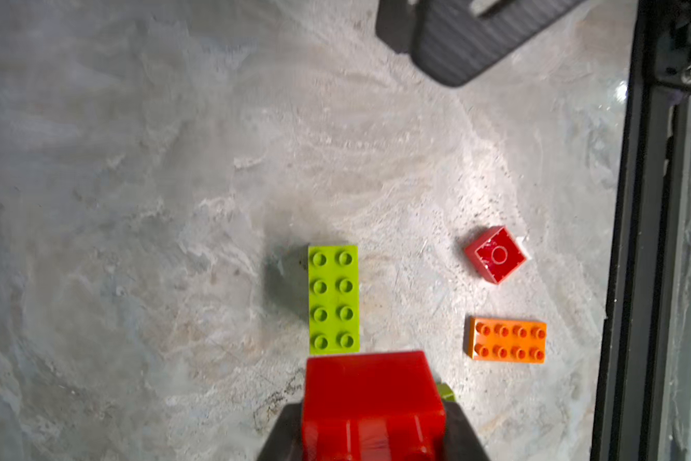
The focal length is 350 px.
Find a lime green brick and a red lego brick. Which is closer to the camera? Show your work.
Lime green brick: at (335, 309), depth ≈ 22.2 cm
Red lego brick: at (494, 252), depth ≈ 28.2 cm
Compare the depths: 22.2 < 28.2
Closer: lime green brick
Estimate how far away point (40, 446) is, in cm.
25.0
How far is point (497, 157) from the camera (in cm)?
29.8
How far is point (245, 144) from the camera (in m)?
0.270
